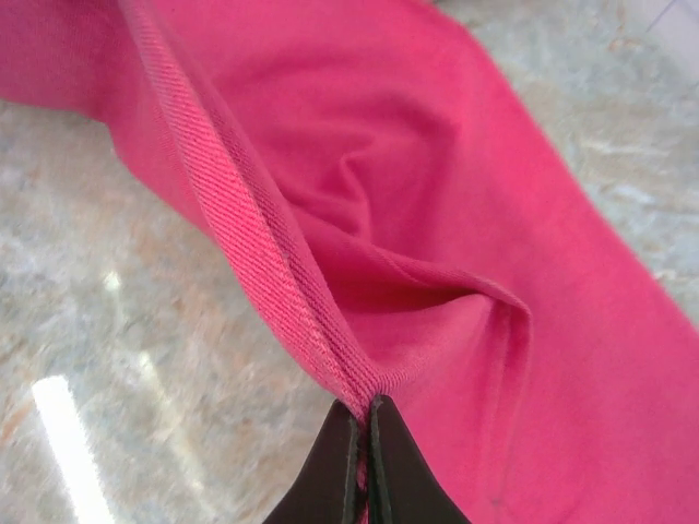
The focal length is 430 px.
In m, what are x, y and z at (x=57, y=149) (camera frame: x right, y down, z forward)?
(-0.227, -0.088, 0.325)

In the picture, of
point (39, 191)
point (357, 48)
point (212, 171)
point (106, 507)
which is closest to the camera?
point (212, 171)

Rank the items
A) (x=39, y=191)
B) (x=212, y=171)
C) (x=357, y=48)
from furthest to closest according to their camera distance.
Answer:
(x=357, y=48)
(x=39, y=191)
(x=212, y=171)

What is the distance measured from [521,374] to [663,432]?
0.112 m

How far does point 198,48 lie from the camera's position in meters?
0.350

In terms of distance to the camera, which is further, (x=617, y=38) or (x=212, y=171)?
(x=617, y=38)

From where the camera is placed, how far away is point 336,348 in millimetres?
98

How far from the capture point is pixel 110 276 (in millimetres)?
300

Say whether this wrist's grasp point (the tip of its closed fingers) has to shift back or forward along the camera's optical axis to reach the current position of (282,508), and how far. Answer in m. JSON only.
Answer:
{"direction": "back", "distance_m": 0.042}

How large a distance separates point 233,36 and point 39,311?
10.21 inches

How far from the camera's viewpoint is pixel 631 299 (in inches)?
12.78

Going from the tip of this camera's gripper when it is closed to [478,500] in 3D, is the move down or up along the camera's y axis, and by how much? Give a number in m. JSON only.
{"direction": "down", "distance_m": 0.108}

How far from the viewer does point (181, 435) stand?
274mm

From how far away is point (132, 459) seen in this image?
26.8 cm

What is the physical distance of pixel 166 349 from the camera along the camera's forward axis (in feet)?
0.948

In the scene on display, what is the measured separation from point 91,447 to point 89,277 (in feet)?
0.368

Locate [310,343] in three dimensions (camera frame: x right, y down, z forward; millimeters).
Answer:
(-10, 18, 97)

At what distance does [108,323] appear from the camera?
29.1 centimetres

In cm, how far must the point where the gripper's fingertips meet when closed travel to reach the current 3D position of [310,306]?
2.8

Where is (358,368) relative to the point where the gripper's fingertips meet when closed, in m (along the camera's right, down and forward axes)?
(-0.001, -0.011, 0.003)

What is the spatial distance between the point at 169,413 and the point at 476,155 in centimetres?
29.7

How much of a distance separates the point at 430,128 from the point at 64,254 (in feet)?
0.948

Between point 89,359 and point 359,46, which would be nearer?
point 89,359

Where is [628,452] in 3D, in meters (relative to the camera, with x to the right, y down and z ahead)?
(0.188, 0.130, 0.291)

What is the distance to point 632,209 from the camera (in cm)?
34.7

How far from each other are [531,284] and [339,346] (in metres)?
0.261
